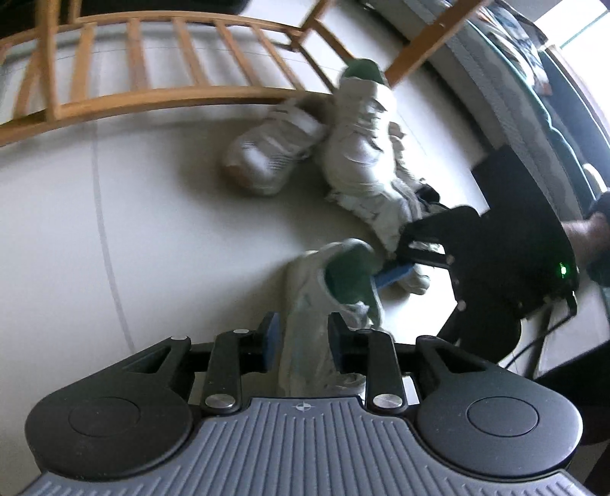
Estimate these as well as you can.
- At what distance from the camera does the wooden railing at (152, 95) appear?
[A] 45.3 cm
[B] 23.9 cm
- B
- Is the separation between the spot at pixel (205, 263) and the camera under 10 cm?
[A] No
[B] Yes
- A
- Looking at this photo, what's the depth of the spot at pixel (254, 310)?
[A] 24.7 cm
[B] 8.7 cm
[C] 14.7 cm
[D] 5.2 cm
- A
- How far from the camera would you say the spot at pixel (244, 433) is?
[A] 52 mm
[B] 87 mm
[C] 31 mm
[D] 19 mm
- A
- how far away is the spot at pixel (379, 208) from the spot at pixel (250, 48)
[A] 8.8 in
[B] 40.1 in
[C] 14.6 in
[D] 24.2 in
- C
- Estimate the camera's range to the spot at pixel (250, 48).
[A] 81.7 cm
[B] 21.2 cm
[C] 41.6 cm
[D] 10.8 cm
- C
